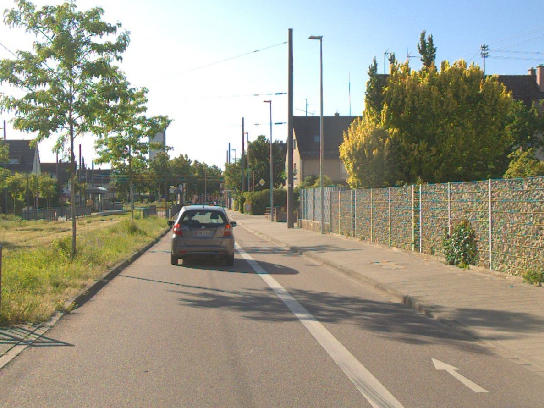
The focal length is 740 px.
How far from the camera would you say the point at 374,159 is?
30.9m

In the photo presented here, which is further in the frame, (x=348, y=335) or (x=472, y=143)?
(x=472, y=143)

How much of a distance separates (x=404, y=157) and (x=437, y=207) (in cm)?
1206

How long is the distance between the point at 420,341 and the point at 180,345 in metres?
2.91

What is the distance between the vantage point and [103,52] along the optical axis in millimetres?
17311

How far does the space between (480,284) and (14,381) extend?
30.8 ft

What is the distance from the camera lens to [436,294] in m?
12.8

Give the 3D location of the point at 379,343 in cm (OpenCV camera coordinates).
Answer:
(126, 157, 879)

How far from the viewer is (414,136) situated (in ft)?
104

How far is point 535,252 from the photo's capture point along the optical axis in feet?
45.1

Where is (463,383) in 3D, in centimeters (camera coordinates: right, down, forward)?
(177, 159, 696)

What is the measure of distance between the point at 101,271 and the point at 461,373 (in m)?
9.67

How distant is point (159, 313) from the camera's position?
35.5 feet

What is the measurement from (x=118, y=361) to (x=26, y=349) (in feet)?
3.96

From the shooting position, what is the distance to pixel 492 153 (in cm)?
3301

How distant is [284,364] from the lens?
299 inches

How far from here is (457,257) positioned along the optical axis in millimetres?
17323

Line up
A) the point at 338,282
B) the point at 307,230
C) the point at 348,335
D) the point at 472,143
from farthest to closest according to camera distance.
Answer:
1. the point at 307,230
2. the point at 472,143
3. the point at 338,282
4. the point at 348,335

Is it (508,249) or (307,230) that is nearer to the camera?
(508,249)

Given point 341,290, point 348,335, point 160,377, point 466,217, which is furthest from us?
point 466,217

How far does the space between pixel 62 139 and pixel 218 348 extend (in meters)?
11.0

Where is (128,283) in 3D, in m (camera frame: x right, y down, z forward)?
(-2.86, 1.52, 14.61)

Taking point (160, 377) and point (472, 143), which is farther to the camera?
point (472, 143)
